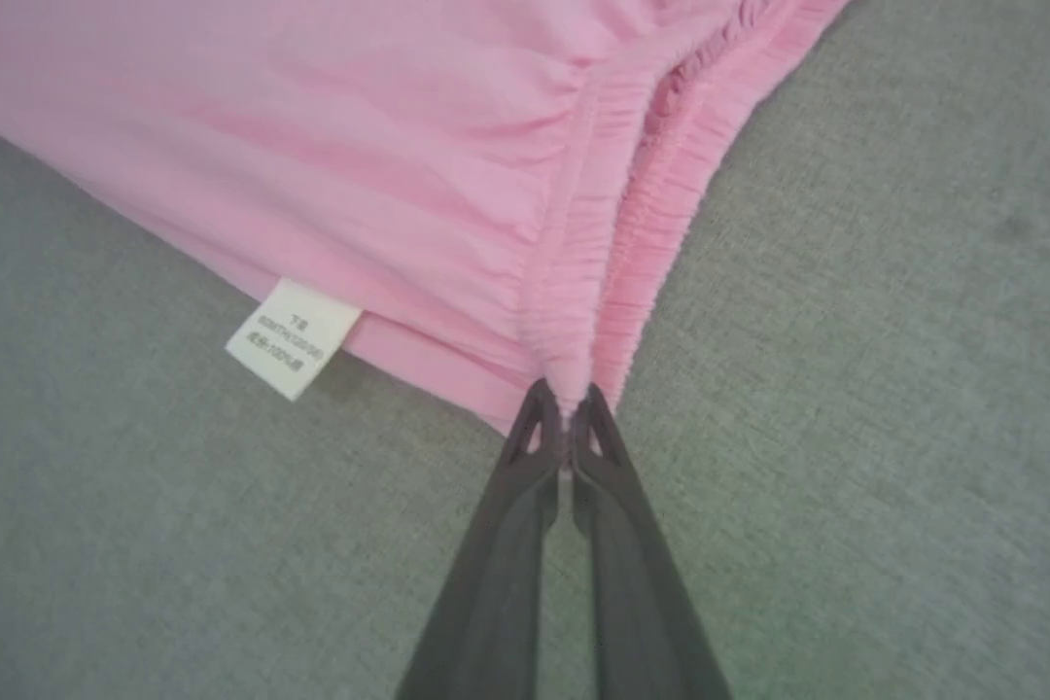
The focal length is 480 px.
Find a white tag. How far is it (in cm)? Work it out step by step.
Location: (290, 336)
Opposite edges: (258, 376), (322, 294)
Span in the image = √((322 - 258)² + (376 - 294)²) = 104 px
Physical span ≈ 2.5 cm
Distance = focal length × physical span / span in the image = 480 × 2.5 / 104 = 11.5 cm
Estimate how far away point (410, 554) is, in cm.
11.5
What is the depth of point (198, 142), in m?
0.138
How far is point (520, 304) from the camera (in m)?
0.110
